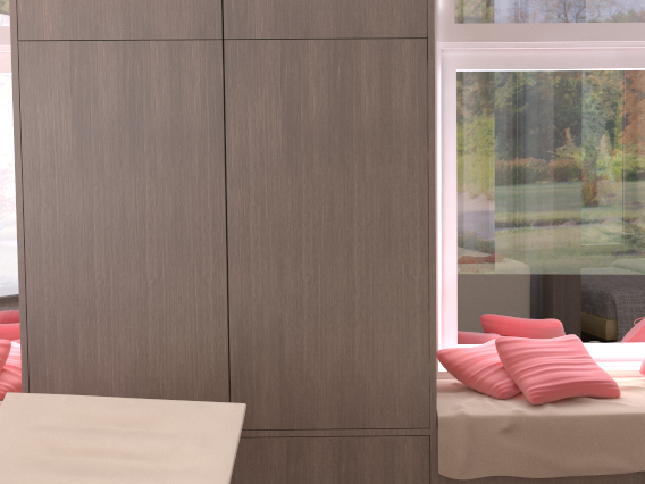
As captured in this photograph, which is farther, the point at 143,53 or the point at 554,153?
the point at 554,153

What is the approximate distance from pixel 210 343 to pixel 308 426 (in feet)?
1.43

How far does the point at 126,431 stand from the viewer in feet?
8.87

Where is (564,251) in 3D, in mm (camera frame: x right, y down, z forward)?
(992, 40, 4056)

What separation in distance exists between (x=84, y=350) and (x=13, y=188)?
3.38ft

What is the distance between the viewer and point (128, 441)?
267 cm

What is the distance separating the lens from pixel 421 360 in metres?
3.41

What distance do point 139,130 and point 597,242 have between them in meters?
1.88

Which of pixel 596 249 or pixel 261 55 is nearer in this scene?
pixel 261 55

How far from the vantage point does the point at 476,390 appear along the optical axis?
3.69 meters

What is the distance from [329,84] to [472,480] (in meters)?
1.43

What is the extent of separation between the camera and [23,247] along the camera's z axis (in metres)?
3.48

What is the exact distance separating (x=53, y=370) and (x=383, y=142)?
1.36 metres

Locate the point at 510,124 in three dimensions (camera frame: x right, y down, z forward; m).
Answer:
(0.76, -0.48, 4.04)

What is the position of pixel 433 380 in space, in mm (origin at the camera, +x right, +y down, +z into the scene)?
(377, 470, 3408)

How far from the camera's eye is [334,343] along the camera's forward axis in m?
3.42

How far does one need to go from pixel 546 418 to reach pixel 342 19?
1508 mm

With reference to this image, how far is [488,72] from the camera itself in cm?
403

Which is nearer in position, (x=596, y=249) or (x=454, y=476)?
(x=454, y=476)

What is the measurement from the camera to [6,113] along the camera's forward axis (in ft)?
13.7

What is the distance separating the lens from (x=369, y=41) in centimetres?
335
